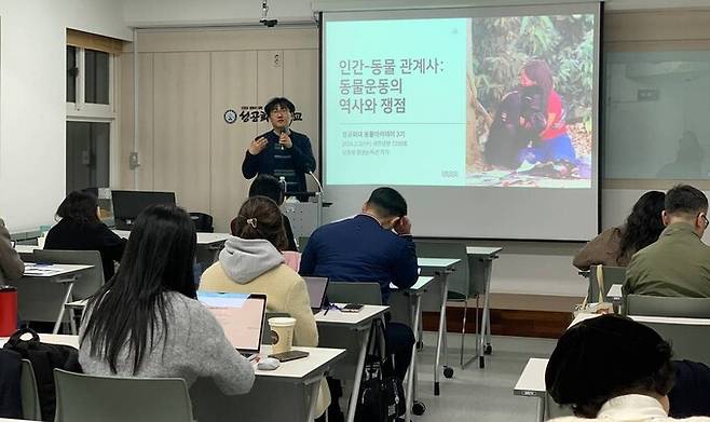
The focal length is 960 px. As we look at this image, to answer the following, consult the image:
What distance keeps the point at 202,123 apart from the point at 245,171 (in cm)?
113

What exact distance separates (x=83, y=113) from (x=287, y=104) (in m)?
1.96

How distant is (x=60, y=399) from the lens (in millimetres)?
2746

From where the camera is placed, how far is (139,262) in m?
2.73

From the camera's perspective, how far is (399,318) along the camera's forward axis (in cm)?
529

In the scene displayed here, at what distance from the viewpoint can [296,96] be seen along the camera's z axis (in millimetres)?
8773

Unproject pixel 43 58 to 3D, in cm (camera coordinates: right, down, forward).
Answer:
(-253, -124, 777)

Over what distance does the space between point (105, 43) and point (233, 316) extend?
6248mm

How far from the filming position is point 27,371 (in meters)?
2.83

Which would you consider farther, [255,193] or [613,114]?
[613,114]

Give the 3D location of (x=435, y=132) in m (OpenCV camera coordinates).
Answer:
(0.68, -0.67, 8.12)

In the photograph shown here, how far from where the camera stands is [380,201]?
4961 millimetres

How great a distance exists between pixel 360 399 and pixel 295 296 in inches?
36.4

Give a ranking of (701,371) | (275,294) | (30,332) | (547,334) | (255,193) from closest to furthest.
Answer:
1. (701,371)
2. (30,332)
3. (275,294)
4. (255,193)
5. (547,334)

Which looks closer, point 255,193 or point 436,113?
point 255,193

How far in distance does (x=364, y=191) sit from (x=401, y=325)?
11.2 feet

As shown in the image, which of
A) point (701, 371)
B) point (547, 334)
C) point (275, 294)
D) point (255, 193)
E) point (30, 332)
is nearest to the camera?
point (701, 371)

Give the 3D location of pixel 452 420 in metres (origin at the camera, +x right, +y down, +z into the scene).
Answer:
(0.53, 1.13, 5.17)

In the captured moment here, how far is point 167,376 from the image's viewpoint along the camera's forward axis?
2.73m

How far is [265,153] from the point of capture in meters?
8.16

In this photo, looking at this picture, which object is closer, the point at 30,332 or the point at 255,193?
the point at 30,332

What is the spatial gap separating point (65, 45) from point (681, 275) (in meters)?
5.75

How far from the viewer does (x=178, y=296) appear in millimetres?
2742
